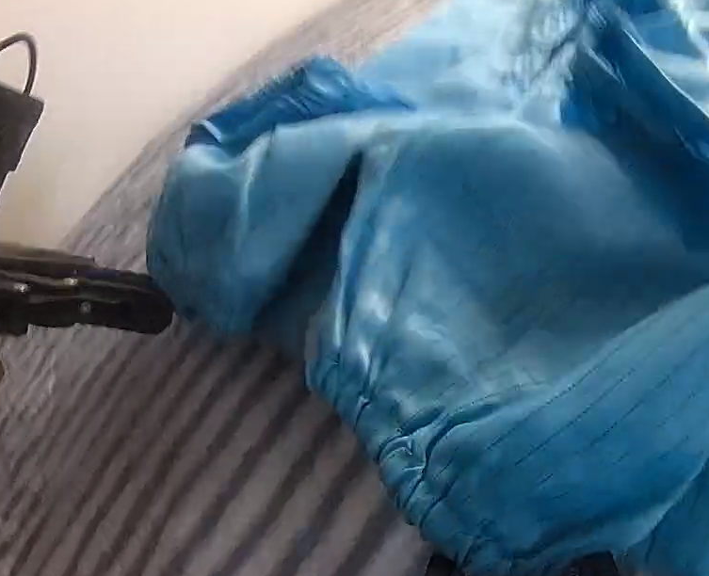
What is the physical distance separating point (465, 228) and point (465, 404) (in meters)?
0.048

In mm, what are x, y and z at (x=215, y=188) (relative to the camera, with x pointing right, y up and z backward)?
(-52, 38, -209)

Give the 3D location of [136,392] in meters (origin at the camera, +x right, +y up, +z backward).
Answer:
(-0.114, -0.047, -0.281)

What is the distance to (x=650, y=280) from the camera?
0.116 metres

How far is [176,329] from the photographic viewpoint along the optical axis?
29.7cm

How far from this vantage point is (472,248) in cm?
13.7

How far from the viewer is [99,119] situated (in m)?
0.508

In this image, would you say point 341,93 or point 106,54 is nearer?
point 341,93

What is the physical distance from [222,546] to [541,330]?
14.4 cm

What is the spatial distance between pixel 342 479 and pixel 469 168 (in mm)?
109

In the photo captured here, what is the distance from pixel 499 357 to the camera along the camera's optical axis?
119 millimetres

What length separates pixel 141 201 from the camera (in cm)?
44.5

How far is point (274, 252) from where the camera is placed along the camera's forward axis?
19.3 centimetres

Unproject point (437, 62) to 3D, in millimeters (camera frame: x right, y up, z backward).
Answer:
(41, 134, -323)

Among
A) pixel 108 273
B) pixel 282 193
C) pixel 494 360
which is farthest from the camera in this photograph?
pixel 108 273

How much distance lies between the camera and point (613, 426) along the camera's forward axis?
9.4 cm

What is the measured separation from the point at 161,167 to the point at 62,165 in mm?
120

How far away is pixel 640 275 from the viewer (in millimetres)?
118

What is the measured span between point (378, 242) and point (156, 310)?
146 millimetres

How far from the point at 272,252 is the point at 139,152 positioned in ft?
1.386

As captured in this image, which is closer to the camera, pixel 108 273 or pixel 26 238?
pixel 108 273

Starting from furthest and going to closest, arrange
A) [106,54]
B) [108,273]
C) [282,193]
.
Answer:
[106,54], [108,273], [282,193]

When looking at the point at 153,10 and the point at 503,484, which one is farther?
the point at 153,10
